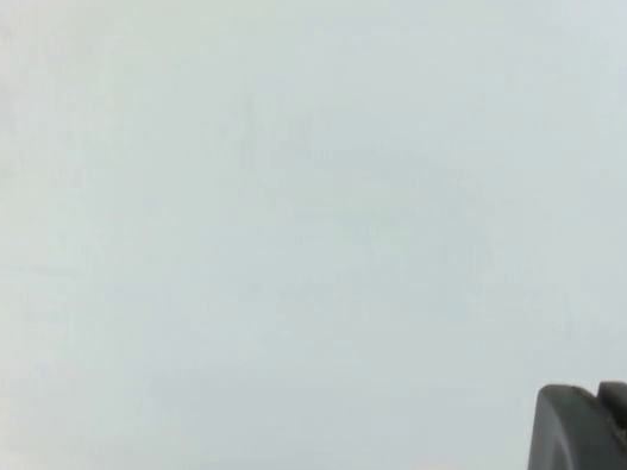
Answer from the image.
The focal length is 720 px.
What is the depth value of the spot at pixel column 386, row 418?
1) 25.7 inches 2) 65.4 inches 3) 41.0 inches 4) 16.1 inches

1

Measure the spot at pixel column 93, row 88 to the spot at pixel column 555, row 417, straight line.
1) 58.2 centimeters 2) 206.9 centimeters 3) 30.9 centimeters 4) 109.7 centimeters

1

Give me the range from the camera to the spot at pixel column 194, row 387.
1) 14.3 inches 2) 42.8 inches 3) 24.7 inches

3

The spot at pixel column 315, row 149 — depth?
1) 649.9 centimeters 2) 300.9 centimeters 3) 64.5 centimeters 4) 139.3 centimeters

3

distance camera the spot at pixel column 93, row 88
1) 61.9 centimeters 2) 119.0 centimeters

1

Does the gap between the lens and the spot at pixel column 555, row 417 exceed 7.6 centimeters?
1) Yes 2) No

1

